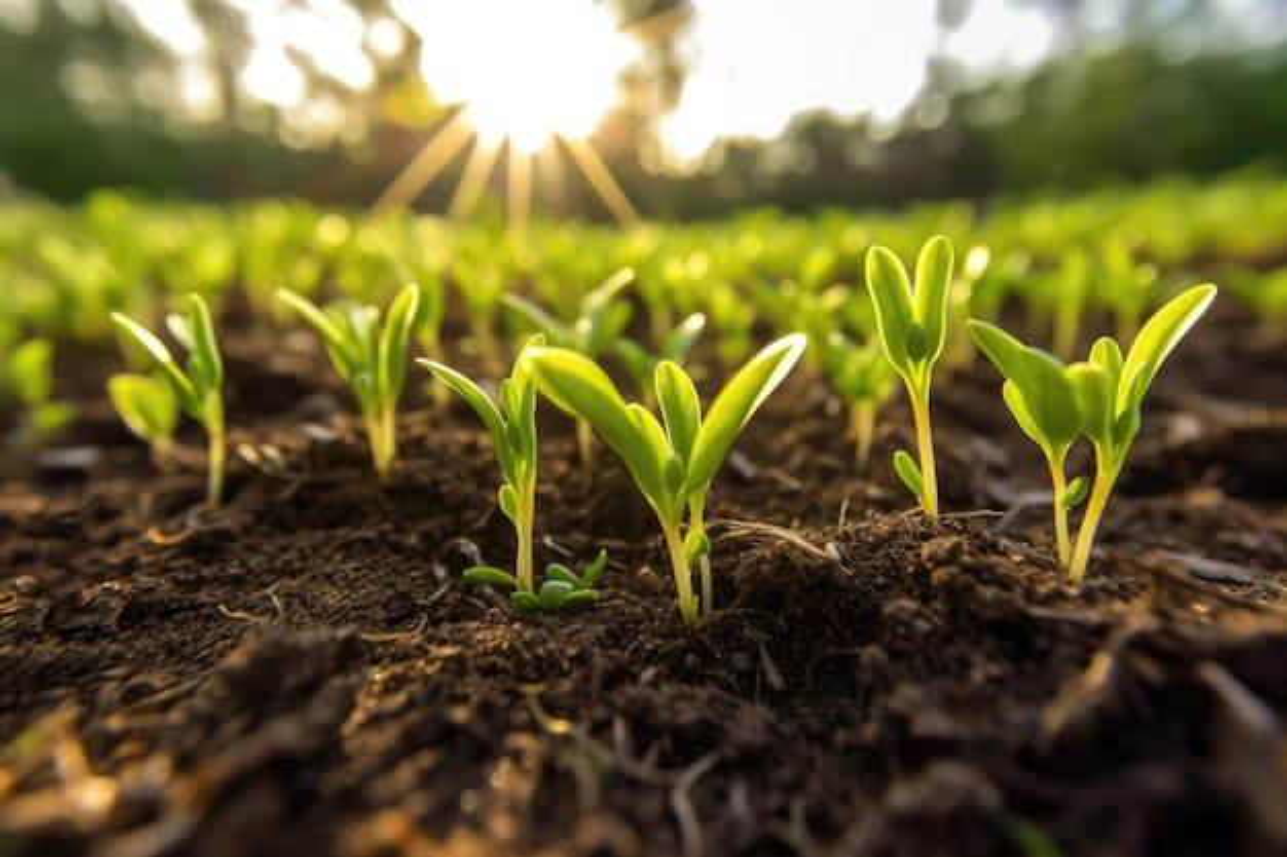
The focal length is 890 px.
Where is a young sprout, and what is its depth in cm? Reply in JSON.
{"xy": [1086, 405], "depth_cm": 14.7}
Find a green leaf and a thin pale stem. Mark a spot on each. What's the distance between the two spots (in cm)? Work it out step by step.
Green leaf: pixel (739, 407), depth ~ 14.2 cm
Thin pale stem: pixel (926, 451), depth ~ 17.3 cm
Offset across the image ~ 4.0 cm
Depth offset = 17.3 - 14.2 = 3.1 cm
Distance = sqrt(offset across the image**2 + depth offset**2) = sqrt(4.0**2 + 3.1**2) = 5.1 cm
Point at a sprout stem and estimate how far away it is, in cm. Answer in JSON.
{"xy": [704, 557], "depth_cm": 15.7}
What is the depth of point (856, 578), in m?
0.16
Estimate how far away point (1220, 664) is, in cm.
12.1
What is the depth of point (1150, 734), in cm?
11.9
